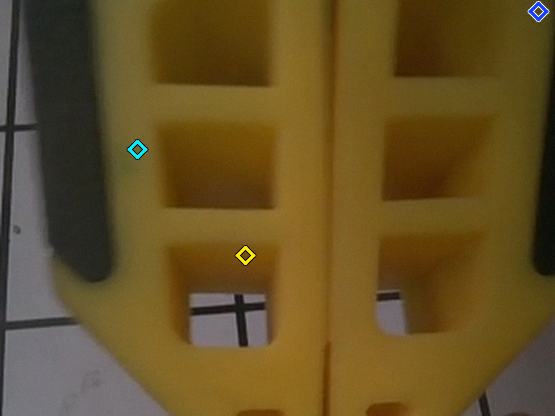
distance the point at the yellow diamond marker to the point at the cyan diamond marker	1.4 centimetres.
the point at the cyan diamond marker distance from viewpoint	6.2 centimetres.
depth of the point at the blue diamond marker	6.2 centimetres.
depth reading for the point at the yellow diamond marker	6.7 centimetres.
